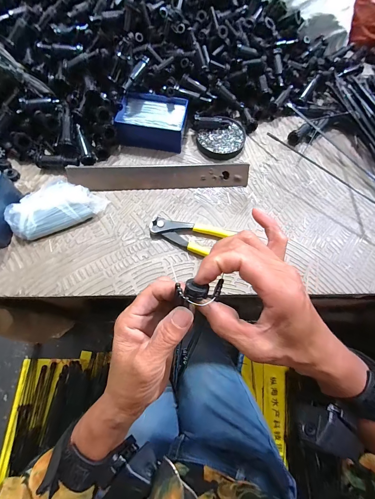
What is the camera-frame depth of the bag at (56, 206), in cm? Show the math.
Edges: (14, 234), (106, 198)
True size parallel to the image plane ≈ 14.6 cm
Size in the image = √((106 − 14)² + (234 − 198)²) = 99 px
Focal length ≈ 240 px
Distance from the camera = focal length × true size ÷ size in the image = 240 × 14.6 ÷ 99 = 35.4 cm
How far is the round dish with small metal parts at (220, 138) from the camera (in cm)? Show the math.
Edges: (195, 138), (245, 138)
True size parallel to the image plane ≈ 9.0 cm
Size in the image = 245 − 195 = 50 px
Distance from the camera = focal length × true size ÷ size in the image = 240 × 9.0 ÷ 50 = 43.2 cm
